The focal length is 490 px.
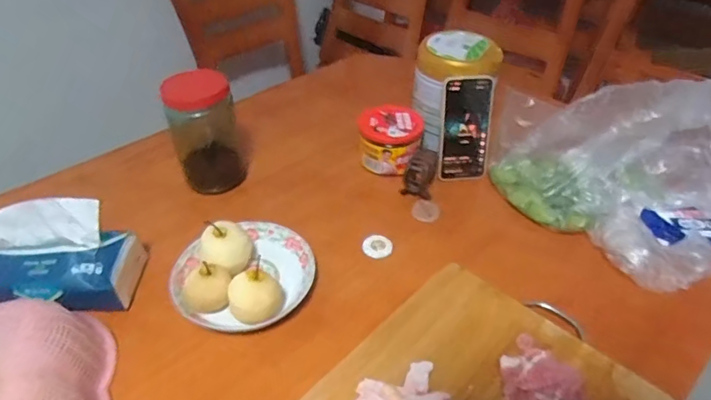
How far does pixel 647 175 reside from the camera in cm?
66.4

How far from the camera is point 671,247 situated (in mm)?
640

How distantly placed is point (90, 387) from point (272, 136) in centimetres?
51.5

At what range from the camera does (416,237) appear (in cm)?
68.9

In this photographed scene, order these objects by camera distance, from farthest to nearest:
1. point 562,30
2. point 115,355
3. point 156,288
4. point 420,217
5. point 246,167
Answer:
point 562,30, point 246,167, point 420,217, point 156,288, point 115,355

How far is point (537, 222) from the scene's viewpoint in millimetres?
708

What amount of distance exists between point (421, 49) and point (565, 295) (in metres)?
0.412

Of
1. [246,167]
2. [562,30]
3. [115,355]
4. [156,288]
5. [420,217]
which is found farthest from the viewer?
[562,30]

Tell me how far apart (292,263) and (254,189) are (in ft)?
0.596

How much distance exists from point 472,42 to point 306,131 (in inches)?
13.01

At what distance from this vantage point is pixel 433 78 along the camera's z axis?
29.32 inches

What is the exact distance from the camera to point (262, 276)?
0.558 m

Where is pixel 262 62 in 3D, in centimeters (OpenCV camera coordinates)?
(-30.0, -44.5, 158.6)

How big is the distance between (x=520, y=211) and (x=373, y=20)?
3.856 feet

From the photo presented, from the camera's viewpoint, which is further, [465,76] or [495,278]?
[465,76]

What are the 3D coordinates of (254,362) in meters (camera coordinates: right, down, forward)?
(-0.114, 0.183, 0.552)

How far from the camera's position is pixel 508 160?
30.36 inches

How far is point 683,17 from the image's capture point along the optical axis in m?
1.254

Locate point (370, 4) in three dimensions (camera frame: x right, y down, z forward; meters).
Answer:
(0.051, -0.657, 1.646)

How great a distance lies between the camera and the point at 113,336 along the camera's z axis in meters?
0.566

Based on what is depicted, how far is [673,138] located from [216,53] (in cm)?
126.4

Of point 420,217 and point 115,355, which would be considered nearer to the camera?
point 115,355

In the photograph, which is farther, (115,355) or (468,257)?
(468,257)
